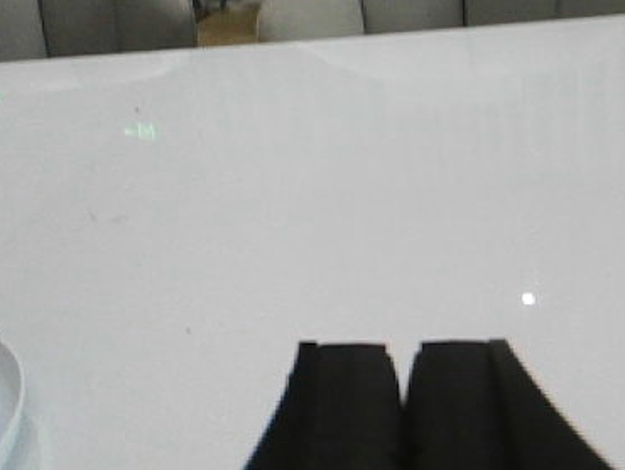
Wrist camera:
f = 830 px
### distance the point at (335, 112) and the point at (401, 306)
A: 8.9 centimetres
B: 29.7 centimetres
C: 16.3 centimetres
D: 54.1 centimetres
B

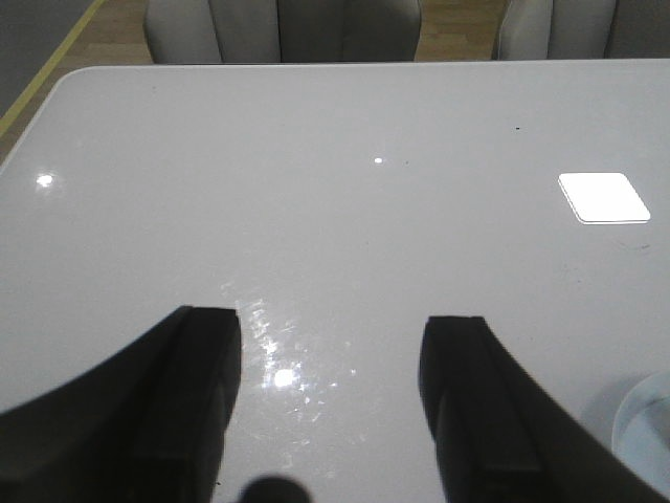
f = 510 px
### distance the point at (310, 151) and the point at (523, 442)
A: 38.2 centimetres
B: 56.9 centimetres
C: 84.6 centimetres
B

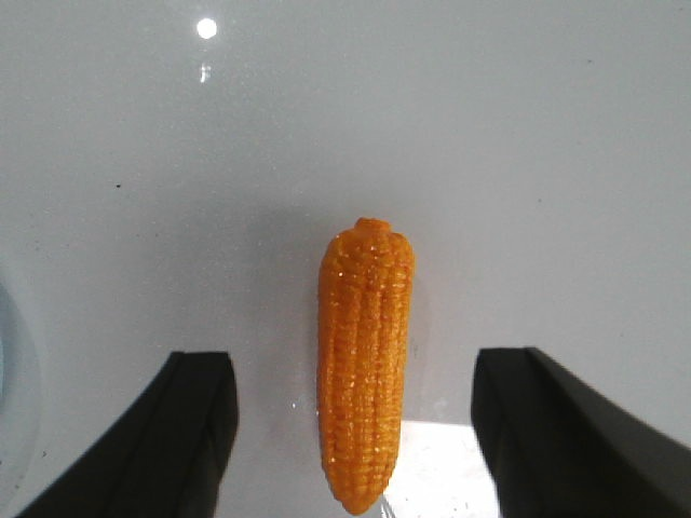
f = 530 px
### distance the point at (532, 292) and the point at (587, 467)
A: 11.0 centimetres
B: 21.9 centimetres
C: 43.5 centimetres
B

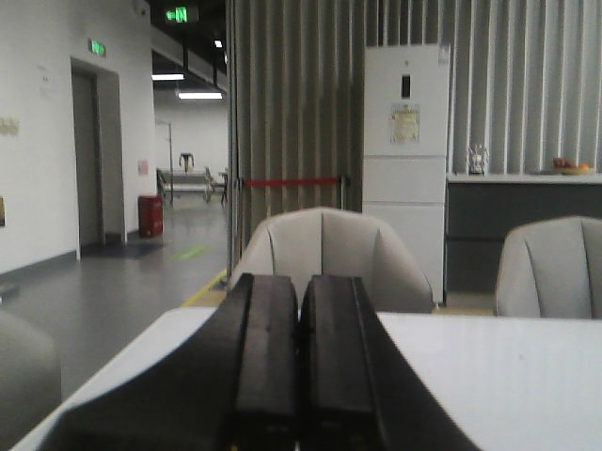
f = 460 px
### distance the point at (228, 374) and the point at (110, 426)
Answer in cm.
1.9 centimetres.

